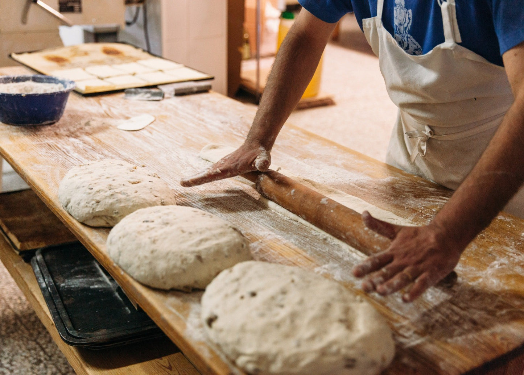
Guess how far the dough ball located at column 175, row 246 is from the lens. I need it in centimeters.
Close to 120.1 cm.
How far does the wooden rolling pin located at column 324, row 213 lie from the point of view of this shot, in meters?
The depth is 1.320 m.
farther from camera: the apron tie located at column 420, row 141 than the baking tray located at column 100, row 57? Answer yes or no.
No
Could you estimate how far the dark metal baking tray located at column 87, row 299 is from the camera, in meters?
1.521 m.
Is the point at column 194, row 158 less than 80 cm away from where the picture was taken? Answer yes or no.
No
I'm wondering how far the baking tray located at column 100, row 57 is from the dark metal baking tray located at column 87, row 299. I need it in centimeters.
Roughly 100.4 cm in a straight line.
